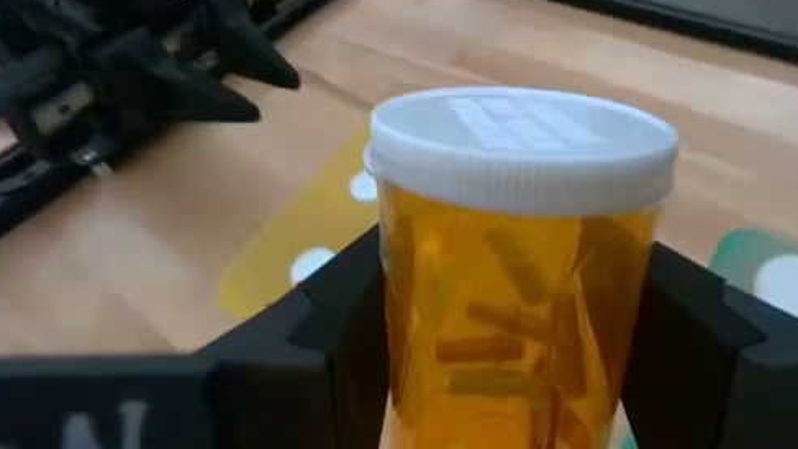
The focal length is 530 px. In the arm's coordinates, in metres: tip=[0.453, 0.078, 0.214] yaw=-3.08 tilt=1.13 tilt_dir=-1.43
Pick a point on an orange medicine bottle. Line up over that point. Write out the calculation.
Orange medicine bottle: at (513, 271)
Spot straight below the gripper: below the picture
Offset right in the picture ~ 0.002 m
Offset up in the picture ~ -0.021 m, after correcting for the viewing angle (in raw pixels, the point is above the landing spot)
Picture right, in the arm's axes = (cos(yaw), sin(yaw)) = (cos(-3.08), sin(-3.08)) = (-0.998, -0.062)
Picture up, in the arm's axes = (-sin(yaw), cos(yaw)) = (0.062, -0.998)
Move = offset right * picture right + offset up * picture up = 0.002 * (-0.998, -0.062) + (-0.021) * (0.062, -0.998) = (-0.003, 0.021) m
New position = tip + move = (0.453, 0.078) + (-0.003, 0.021) = (0.450, 0.099) m
Length of the move = sqrt((-0.003)**2 + 0.021**2) = 0.021 m
Lined up already (within 0.02 m)? 0.021 >= 0.02, so no
